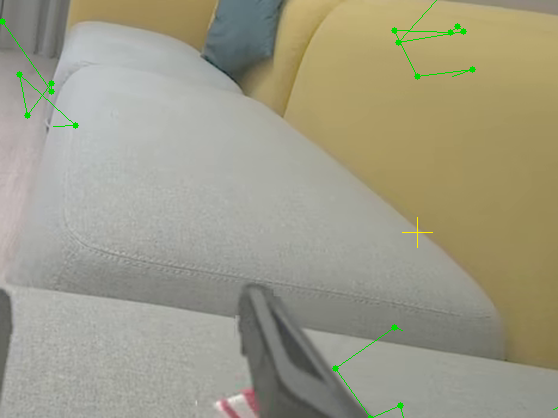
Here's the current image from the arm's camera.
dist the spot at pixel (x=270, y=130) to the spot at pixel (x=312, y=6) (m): 0.67
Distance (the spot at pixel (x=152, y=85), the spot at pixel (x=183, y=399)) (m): 1.07
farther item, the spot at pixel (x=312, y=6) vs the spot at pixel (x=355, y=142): spot at pixel (x=312, y=6)
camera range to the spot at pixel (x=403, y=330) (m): 0.68
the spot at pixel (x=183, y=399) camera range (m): 0.33
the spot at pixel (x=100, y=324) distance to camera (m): 0.38
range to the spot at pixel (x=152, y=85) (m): 1.30
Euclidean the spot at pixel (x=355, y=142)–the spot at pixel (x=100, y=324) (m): 0.96
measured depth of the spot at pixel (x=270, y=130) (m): 1.24
